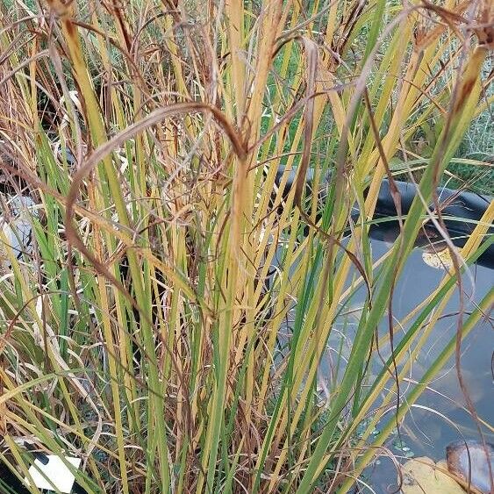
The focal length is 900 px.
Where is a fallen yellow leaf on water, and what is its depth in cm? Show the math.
Pixel: (427, 477)
Endpoints: (401, 470), (464, 491)
Apparent span = sqrt((464 - 401)^2 + (491 - 470)^2) = 66 px
Real span ≈ 9.0 cm
Depth = focal length * real span / apparent span = 900 * 9.0 / 66 = 122.7 cm
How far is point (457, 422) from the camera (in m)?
1.34
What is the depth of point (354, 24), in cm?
92.5
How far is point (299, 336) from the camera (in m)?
0.96
